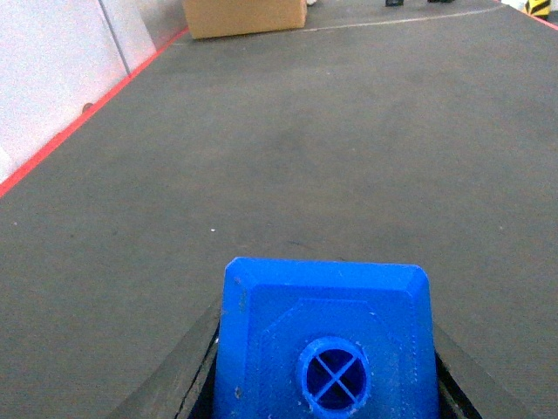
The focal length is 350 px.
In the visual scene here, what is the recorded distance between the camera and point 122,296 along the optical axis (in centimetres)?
42.2

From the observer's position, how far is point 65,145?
2.558 ft

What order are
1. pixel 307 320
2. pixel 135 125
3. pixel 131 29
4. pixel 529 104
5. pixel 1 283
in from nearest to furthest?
pixel 307 320 → pixel 1 283 → pixel 529 104 → pixel 135 125 → pixel 131 29

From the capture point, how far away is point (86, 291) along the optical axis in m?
0.43

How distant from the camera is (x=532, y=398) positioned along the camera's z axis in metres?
0.28

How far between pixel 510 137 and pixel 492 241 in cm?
27.6

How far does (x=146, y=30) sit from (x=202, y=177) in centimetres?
99.6

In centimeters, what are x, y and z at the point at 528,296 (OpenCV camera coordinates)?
(24.4, 7.9, 35.3)

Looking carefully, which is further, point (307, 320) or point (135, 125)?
point (135, 125)

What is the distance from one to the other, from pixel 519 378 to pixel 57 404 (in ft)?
1.36

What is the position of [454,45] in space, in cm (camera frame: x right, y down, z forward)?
(47.3, -48.8, 98.7)

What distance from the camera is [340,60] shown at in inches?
39.32

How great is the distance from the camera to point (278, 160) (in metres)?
0.62

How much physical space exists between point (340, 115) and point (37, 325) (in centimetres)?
61.5

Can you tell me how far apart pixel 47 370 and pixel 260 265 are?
39.7 cm

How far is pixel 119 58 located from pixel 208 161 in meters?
0.74

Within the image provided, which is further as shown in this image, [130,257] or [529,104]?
[529,104]

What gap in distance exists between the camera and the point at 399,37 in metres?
1.09

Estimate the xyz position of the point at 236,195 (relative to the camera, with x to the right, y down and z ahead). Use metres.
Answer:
(-0.079, -0.036, 0.551)

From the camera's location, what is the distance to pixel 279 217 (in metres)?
0.50

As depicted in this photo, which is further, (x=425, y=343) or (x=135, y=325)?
(x=135, y=325)

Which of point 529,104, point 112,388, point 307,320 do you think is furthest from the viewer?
point 529,104

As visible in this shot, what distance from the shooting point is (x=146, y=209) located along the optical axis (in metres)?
0.55
